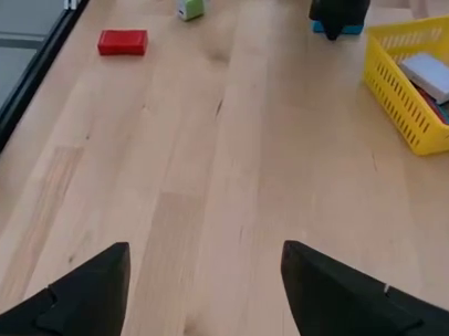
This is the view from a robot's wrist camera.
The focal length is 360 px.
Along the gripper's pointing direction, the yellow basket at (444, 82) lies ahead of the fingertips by 29.2 cm.
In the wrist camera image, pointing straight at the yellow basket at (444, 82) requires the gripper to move up.
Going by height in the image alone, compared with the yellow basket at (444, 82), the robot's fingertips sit lower.
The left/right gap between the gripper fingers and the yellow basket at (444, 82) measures 26.6 cm to the right.
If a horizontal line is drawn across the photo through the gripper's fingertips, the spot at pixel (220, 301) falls below it.
